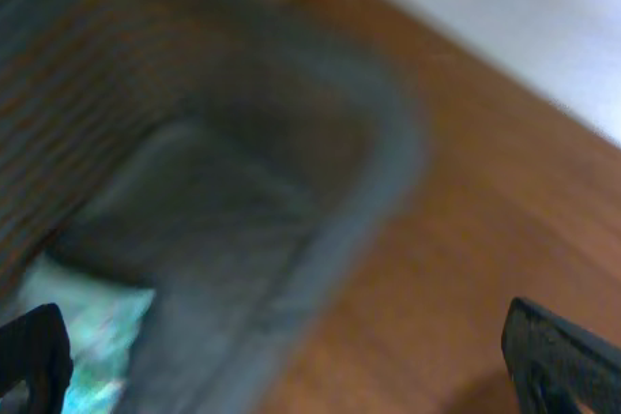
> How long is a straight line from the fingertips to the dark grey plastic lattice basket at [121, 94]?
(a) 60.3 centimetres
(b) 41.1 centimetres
(b)
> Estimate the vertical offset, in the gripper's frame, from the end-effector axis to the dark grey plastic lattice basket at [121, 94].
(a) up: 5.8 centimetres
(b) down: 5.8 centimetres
(b)
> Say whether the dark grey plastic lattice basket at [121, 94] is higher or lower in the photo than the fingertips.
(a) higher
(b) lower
(a)
